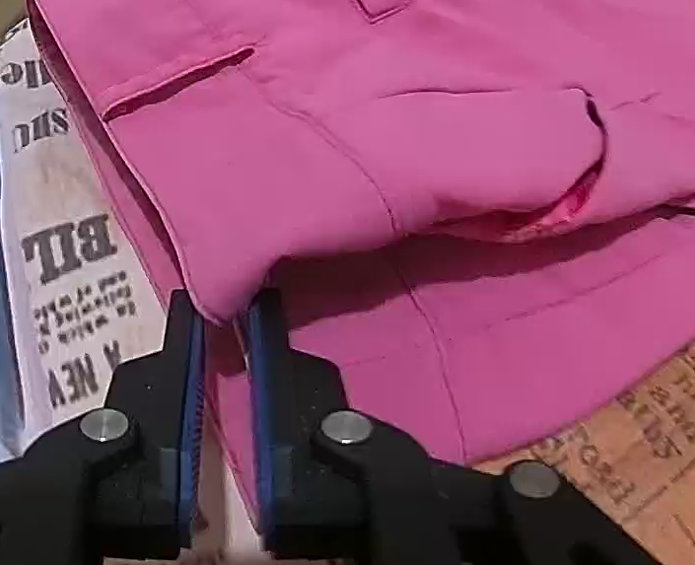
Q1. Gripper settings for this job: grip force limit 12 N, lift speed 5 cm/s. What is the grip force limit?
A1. 12 N

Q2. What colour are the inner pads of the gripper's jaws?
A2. Blue

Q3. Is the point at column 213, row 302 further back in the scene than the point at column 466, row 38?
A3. No

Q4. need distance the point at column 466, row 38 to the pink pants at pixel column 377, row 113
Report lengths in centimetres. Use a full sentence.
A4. From the point at column 466, row 38 to the pink pants at pixel column 377, row 113 it is 5.5 centimeters.

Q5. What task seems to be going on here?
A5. The gripper seems to be grasping the edge of a piece of clothing, perhaps to fold or move it.

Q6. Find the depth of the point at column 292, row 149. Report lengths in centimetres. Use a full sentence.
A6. Judging by eye, the point at column 292, row 149 is 14.3 centimeters from the camera.

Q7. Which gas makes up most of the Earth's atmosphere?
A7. Nitrogen

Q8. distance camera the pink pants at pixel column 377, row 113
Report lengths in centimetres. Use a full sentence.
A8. The pink pants at pixel column 377, row 113 appear at a camera distance of 15.0 centimeters.

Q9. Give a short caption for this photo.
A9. Gripper at the edge of a garment

